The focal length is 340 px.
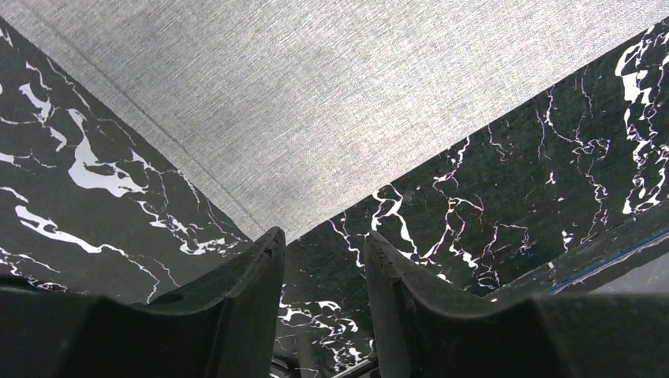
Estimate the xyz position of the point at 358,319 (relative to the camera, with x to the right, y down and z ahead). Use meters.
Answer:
(0.031, 0.132, 0.353)

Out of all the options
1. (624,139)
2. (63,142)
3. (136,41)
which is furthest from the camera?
(624,139)

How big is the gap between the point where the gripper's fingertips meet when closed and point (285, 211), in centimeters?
9.3

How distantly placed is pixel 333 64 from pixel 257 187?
0.090 metres

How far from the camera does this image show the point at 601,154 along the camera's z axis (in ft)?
0.923

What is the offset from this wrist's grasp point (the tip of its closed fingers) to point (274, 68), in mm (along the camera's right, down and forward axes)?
(-26, -82, 29)

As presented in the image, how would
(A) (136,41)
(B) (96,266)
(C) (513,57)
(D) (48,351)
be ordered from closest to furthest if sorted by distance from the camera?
1. (D) (48,351)
2. (A) (136,41)
3. (C) (513,57)
4. (B) (96,266)

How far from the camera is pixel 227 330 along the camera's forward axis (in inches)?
2.56

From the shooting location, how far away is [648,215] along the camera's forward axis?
0.359m

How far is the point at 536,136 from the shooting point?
0.253 m

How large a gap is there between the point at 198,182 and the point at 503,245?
28.5 cm

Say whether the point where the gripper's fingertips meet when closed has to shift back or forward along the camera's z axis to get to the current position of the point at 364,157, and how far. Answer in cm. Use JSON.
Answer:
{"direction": "forward", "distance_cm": 7.6}

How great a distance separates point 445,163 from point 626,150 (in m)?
0.173

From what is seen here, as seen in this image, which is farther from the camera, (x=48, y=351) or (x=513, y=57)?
(x=513, y=57)

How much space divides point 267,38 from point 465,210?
0.207 m

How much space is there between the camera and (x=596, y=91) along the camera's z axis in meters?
0.239

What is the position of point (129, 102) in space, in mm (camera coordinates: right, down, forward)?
(-102, -46, 173)

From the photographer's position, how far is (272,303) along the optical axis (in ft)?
0.380

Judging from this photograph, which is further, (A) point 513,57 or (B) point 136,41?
(A) point 513,57

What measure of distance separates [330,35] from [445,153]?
11.9cm

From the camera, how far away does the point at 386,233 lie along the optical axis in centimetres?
28.0

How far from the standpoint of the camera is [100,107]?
0.562 feet

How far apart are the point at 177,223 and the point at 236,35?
0.127m

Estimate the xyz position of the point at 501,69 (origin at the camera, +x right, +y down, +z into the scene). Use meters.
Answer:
(0.106, -0.076, 0.208)

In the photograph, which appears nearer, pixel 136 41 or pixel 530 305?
pixel 530 305

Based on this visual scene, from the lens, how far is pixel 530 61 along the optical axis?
20.8 cm

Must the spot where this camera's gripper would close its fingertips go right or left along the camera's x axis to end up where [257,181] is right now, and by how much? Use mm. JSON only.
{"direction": "left", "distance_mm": 43}
